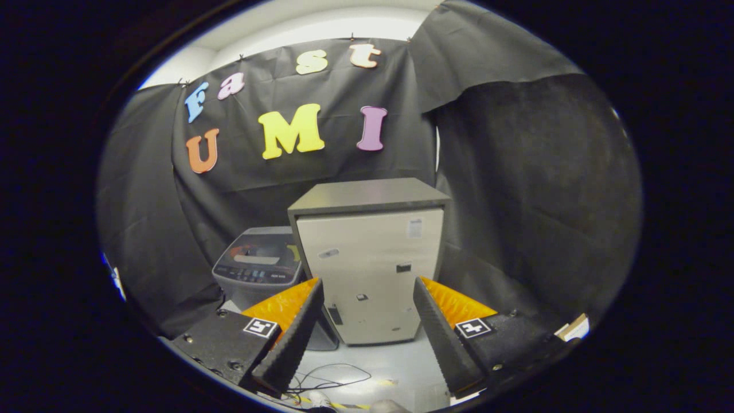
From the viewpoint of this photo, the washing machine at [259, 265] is 42.4 cm away.
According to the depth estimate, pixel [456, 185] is 85.4 cm from the camera.
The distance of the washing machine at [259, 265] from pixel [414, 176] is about 85.9 cm.
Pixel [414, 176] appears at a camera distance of 96.8 cm.
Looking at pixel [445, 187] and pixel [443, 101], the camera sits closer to pixel [443, 101].
